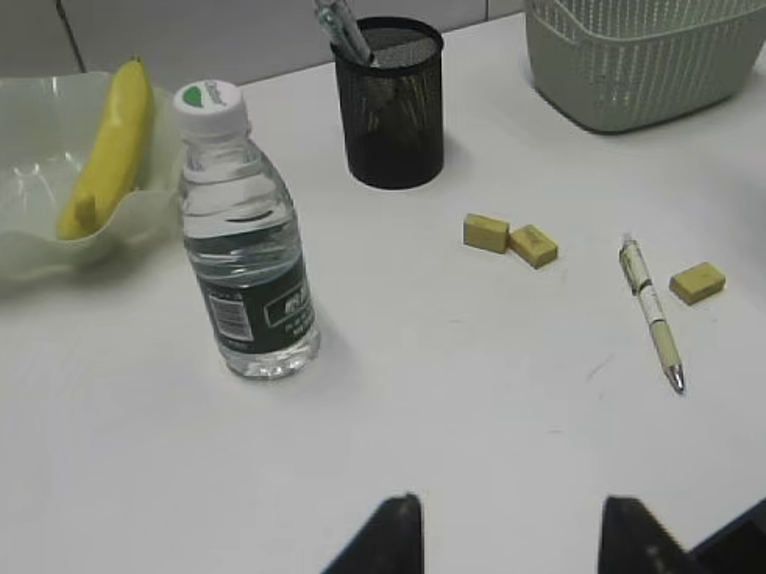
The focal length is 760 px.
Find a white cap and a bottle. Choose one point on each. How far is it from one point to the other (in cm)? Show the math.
White cap: at (209, 108), depth: about 35.0 cm
Bottle: at (237, 211), depth: about 37.8 cm
Difference in the image plane: about 4.2 cm
Depth difference = 37.8 - 35.0 = 2.8 cm
Distance = sqrt(difference in the image plane^2 + depth difference^2) = sqrt(4.2^2 + 2.8^2) = 5.0 cm
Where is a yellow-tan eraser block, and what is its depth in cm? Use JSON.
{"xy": [699, 281], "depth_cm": 51.8}
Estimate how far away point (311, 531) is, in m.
0.39
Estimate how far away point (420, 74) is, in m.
0.54
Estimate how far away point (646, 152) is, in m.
0.65
